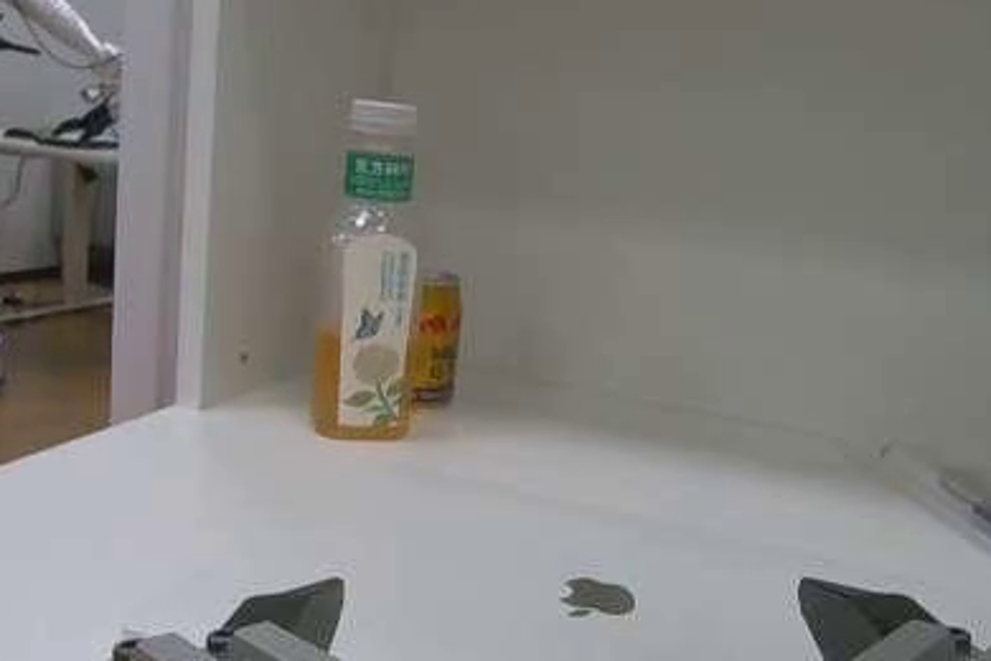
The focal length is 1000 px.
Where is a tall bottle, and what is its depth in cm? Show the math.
Pixel: (369, 293)
Edges: (359, 439), (375, 101)
Span in pixels = √((375 - 359)² + (439 - 101)²) = 338 px
Real span ≈ 20.2 cm
Distance from the camera = focal length · real span / span in pixels = 1000 · 20.2 / 338 = 59.8 cm
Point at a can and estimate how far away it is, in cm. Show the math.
Pixel: (443, 291)
Edges: (431, 403), (444, 272)
Span in pixels = √((444 - 431)² + (403 - 272)²) = 132 px
Real span ≈ 9.3 cm
Distance from the camera = focal length · real span / span in pixels = 1000 · 9.3 / 132 = 70.5 cm
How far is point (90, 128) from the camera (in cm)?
328.9
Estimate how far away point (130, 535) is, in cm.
44.7
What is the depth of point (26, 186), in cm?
439.5
